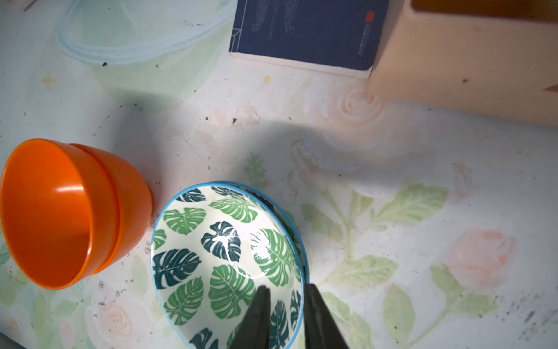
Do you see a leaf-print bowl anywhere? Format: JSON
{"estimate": true}
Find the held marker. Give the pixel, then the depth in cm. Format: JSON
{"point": null, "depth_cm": null}
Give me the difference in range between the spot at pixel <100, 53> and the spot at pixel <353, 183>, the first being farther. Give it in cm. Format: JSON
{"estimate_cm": 5.7}
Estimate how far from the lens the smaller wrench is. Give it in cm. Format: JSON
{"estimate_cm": null}
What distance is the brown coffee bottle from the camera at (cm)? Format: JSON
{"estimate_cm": null}
